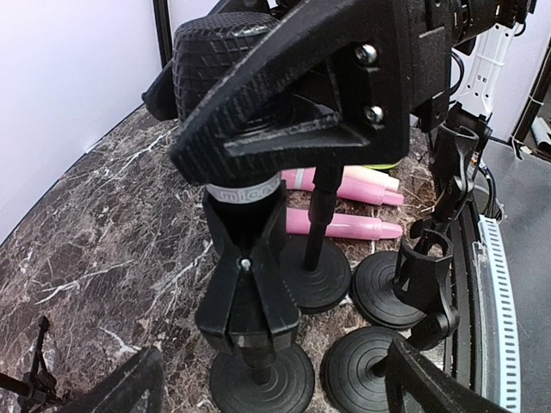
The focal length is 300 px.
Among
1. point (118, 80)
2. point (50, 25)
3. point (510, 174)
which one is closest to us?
point (50, 25)

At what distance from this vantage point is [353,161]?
0.089 meters

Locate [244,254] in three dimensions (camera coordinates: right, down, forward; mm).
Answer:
(-10, 20, 125)

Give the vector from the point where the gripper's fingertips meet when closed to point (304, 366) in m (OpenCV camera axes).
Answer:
(0.034, 0.109, 0.179)

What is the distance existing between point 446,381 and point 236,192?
0.334 ft

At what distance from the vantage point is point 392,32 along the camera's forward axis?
0.065m

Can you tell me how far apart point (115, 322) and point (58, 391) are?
0.121 m

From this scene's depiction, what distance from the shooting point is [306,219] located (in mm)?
391

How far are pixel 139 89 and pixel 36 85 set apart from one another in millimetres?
333

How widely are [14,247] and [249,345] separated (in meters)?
0.510

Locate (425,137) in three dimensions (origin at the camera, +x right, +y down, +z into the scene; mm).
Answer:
(363, -163, 603)

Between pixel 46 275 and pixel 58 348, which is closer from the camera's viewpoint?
pixel 58 348

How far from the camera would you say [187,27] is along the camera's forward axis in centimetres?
7.9

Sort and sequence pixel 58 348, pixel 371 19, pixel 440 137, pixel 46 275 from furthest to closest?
pixel 46 275, pixel 58 348, pixel 440 137, pixel 371 19

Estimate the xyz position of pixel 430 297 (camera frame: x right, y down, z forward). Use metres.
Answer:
(0.107, 0.059, 0.170)

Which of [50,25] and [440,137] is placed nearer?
[440,137]

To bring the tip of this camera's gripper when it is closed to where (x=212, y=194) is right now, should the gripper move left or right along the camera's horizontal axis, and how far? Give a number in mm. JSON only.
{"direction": "left", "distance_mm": 27}

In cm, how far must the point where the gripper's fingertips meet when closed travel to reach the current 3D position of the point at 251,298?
2.9

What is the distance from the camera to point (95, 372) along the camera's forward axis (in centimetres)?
26.5

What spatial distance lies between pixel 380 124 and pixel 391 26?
0.029m

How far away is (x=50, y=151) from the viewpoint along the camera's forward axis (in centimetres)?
48.5

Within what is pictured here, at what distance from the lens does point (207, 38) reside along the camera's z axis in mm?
73

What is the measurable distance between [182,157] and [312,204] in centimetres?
19.5

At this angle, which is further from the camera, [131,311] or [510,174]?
[510,174]

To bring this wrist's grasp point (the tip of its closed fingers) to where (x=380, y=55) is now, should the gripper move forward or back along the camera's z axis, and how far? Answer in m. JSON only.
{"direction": "back", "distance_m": 0.023}

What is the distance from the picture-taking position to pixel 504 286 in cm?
33.4

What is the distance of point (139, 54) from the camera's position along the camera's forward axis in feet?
2.178
